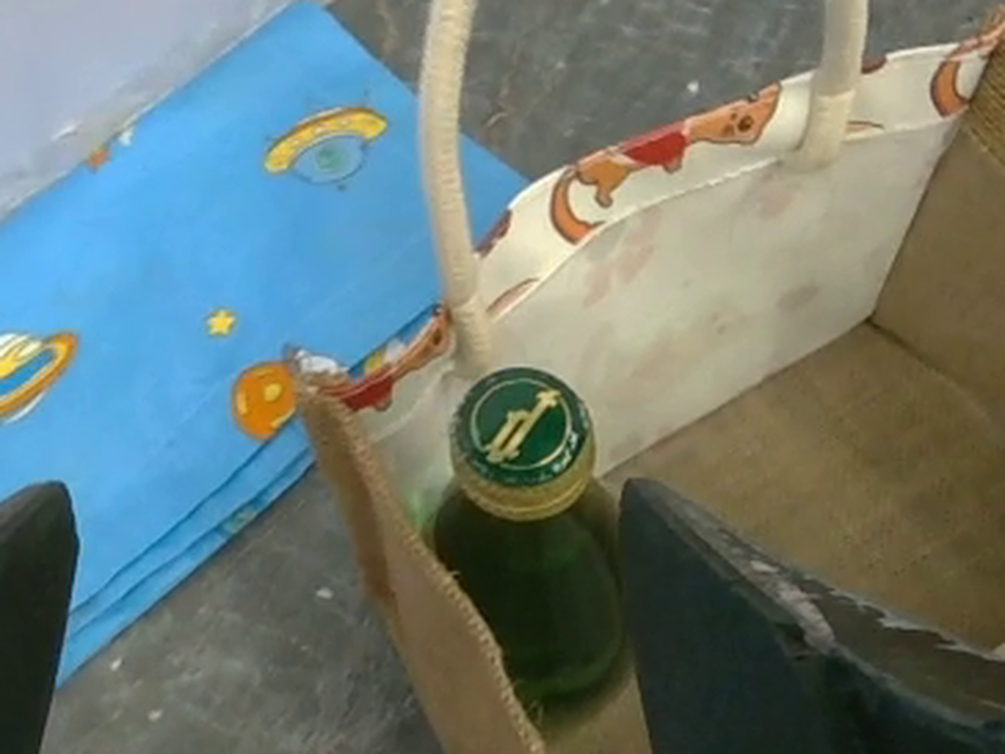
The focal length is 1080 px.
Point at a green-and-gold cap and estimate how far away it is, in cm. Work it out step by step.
Pixel: (523, 435)
Endpoints: (521, 368), (521, 517)
Size in pixels = 517 − 368 = 149 px
Physical size ≈ 2.9 cm
Depth = focal length × physical size ÷ size in pixels = 1080 × 2.9 ÷ 149 = 21.0 cm
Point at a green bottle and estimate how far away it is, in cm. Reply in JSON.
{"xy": [523, 531], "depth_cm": 22.5}
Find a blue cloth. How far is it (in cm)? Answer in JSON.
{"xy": [100, 346], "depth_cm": 43.7}
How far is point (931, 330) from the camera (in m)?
0.364
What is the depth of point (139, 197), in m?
0.468
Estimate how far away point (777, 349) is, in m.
0.383
